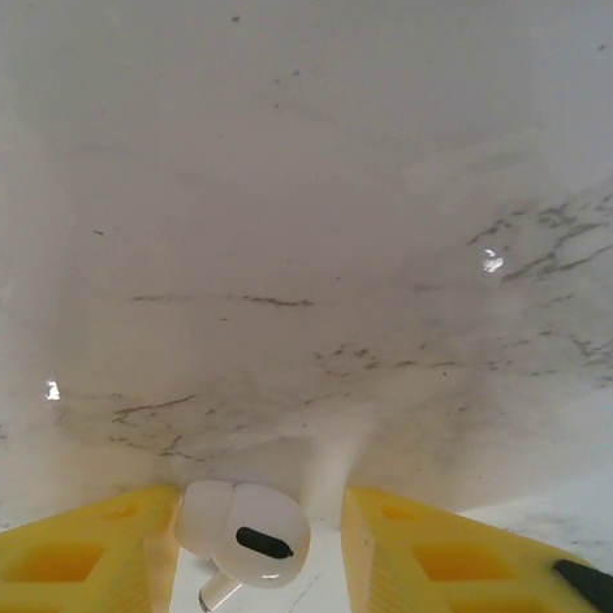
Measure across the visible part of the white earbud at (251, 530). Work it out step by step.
Physical size ≈ 2.0 cm
Edge pixels: (191, 552), (302, 513)
Size in pixels = √((302 − 191)² + (552 − 513)²) = 118 px
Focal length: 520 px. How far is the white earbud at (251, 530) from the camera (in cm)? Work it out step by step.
Depth = focal length × physical size ÷ size in pixels = 520 × 2.0 ÷ 118 = 8.8 cm
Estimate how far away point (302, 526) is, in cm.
8.9
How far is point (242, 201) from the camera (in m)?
0.066
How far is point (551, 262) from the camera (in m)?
0.071
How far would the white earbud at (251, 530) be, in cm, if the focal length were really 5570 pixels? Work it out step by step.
Depth = focal length × physical size ÷ size in pixels = 5570 × 2.0 ÷ 118 = 94.4 cm
